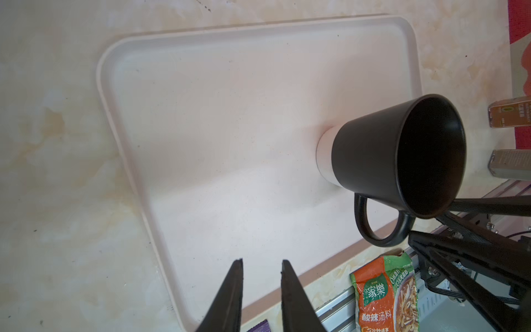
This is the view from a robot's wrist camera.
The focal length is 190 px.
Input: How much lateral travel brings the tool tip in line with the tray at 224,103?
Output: left by 3.8 cm
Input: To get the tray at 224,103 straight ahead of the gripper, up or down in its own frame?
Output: up
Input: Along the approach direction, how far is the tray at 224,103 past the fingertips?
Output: about 12.8 cm
